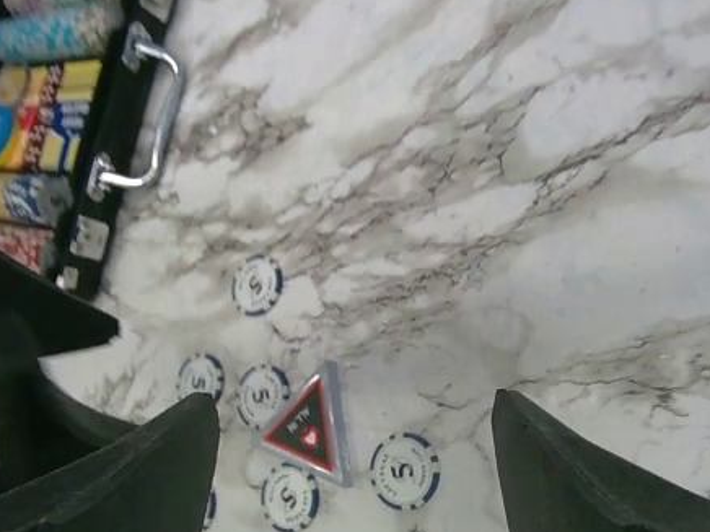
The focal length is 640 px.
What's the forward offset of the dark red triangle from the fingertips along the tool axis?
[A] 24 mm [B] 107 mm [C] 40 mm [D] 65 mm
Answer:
[B] 107 mm
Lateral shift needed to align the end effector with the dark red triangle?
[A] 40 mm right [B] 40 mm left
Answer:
[B] 40 mm left
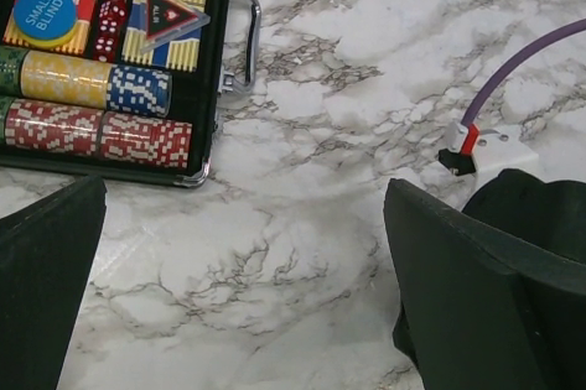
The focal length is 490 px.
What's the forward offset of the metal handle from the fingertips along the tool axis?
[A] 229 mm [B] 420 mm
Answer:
[A] 229 mm
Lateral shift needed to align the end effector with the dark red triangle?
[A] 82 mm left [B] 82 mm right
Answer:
[A] 82 mm left
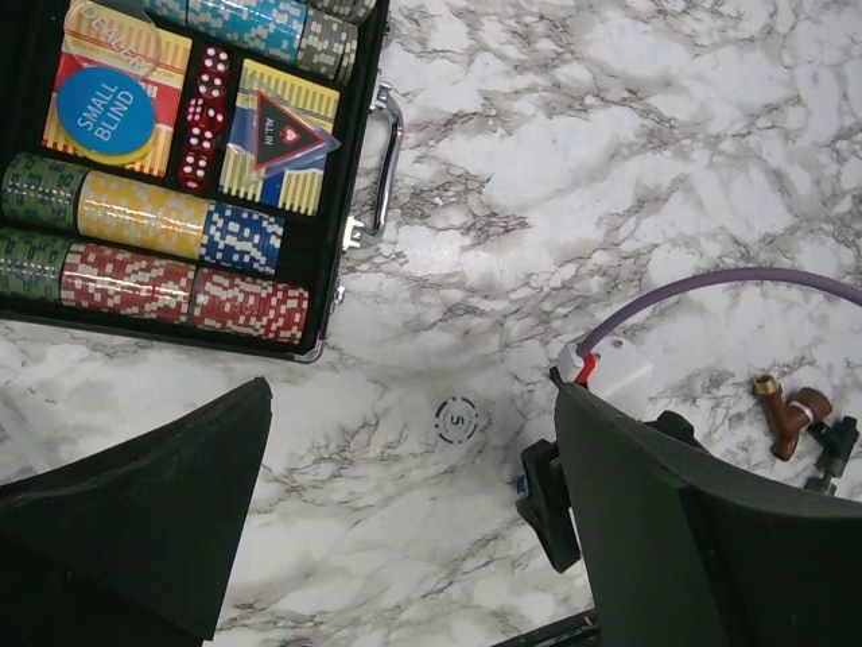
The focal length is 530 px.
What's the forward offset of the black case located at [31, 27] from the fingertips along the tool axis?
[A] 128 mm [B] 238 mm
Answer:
[B] 238 mm
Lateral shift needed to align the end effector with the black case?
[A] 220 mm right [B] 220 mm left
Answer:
[B] 220 mm left
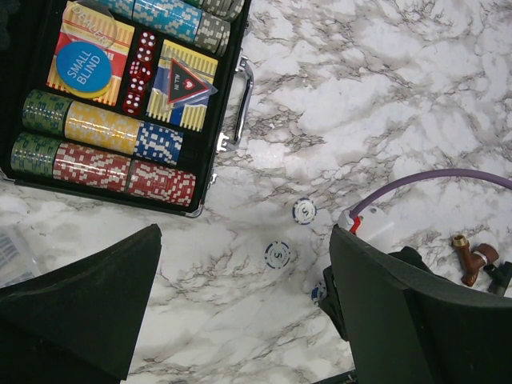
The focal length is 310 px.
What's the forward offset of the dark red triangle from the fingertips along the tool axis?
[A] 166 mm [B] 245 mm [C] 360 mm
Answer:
[B] 245 mm
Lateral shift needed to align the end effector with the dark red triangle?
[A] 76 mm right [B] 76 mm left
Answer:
[B] 76 mm left
